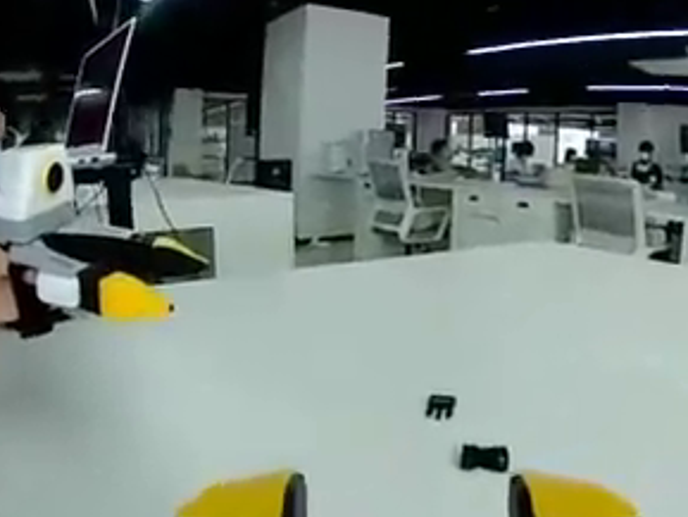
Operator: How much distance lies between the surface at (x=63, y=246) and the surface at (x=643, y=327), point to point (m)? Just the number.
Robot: 0.60
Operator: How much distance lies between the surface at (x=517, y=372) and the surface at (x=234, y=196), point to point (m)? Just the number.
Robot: 2.01
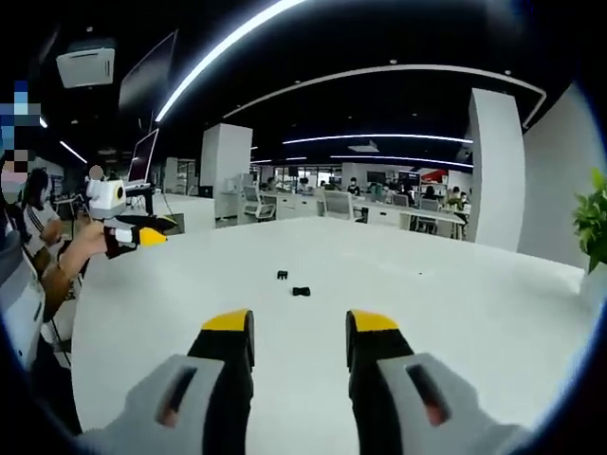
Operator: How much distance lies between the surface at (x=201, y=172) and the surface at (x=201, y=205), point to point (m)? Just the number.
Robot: 3.53
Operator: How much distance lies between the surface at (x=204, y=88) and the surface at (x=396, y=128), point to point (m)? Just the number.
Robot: 4.32
